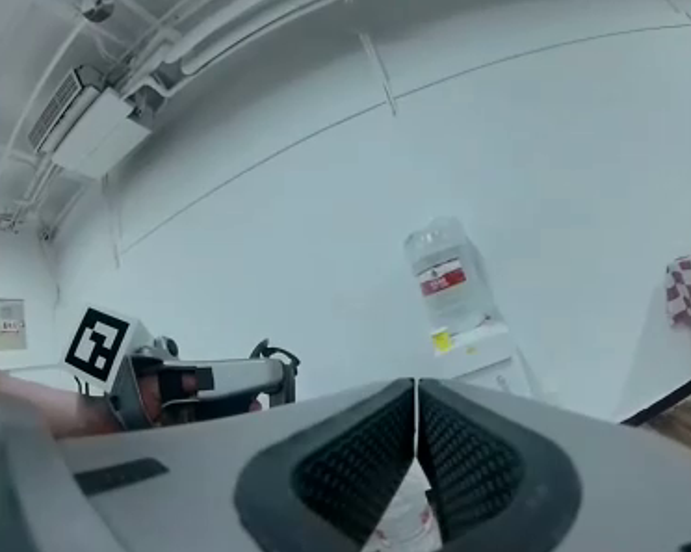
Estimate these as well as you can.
1. Estimate how far from the lens the spot at pixel [483, 99] is.
3.8 feet
2. Estimate how far from the lens the spot at pixel [218, 300] is.
5.8 feet
3. Estimate how far from the lens the spot at pixel [247, 201] is.
5.6 feet
4. Estimate how far from the lens the spot at pixel [350, 378] is.
4.7 feet
